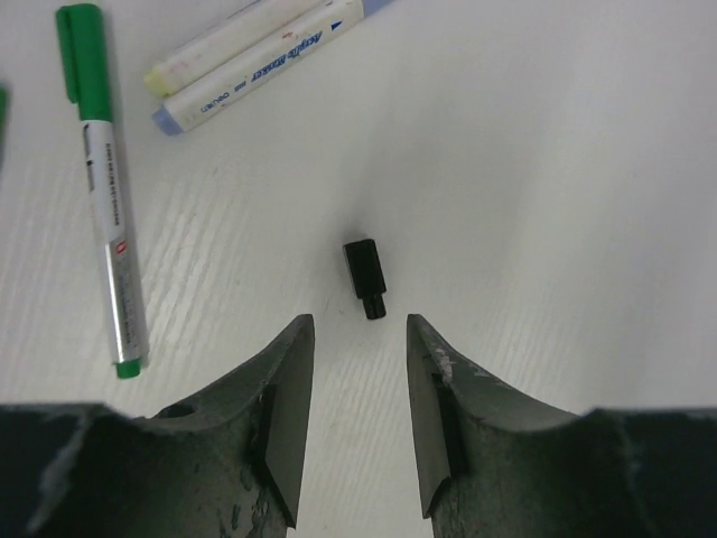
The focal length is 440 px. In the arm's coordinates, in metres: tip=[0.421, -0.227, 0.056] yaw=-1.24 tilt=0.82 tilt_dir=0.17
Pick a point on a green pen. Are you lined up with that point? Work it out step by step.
Green pen: pixel (81, 33)
Going straight down, the gripper lands at: (343, 305)
Offset right in the image ≈ -0.096 m
Offset up in the image ≈ 0.104 m
Image right, in the arm's axes = (cos(yaw), sin(yaw)) = (cos(-1.24), sin(-1.24)) = (0.325, -0.946)
Image up, in the arm's axes = (-sin(yaw), cos(yaw)) = (0.946, 0.325)
Move = offset right * image right + offset up * image up = -0.096 * (0.325, -0.946) + 0.104 * (0.946, 0.325) = (0.067, 0.125) m
New position = tip + move = (0.421, -0.227) + (0.067, 0.125) = (0.488, -0.102) m
Length of the move = sqrt(0.067^2 + 0.125^2) = 0.142 m
Lined up (within 0.02 m)? 0.142 >= 0.02, so no
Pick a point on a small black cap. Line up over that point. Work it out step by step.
Small black cap: pixel (362, 254)
Going straight down, the gripper lands at: (343, 305)
Offset right in the image ≈ 0.007 m
Offset up in the image ≈ 0.022 m
Image right, in the arm's axes = (cos(yaw), sin(yaw)) = (cos(-1.24), sin(-1.24)) = (0.325, -0.946)
Image up, in the arm's axes = (-sin(yaw), cos(yaw)) = (0.946, 0.325)
Move = offset right * image right + offset up * image up = 0.007 * (0.325, -0.946) + 0.022 * (0.946, 0.325) = (0.023, 0.001) m
New position = tip + move = (0.421, -0.227) + (0.023, 0.001) = (0.444, -0.226) m
Length of the move = sqrt(0.023^2 + 0.001^2) = 0.023 m
Already lined up (within 0.02 m)? 0.023 >= 0.02, so no
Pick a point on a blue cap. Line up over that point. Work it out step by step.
Blue cap: pixel (163, 118)
Going straight down, the gripper lands at: (343, 305)
Offset right in the image ≈ -0.069 m
Offset up in the image ≈ 0.074 m
Image right, in the arm's axes = (cos(yaw), sin(yaw)) = (cos(-1.24), sin(-1.24)) = (0.325, -0.946)
Image up, in the arm's axes = (-sin(yaw), cos(yaw)) = (0.946, 0.325)
Move = offset right * image right + offset up * image up = -0.069 * (0.325, -0.946) + 0.074 * (0.946, 0.325) = (0.048, 0.089) m
New position = tip + move = (0.421, -0.227) + (0.048, 0.089) = (0.469, -0.138) m
Length of the move = sqrt(0.048^2 + 0.089^2) = 0.101 m
Already lined up (within 0.02 m)? 0.101 >= 0.02, so no
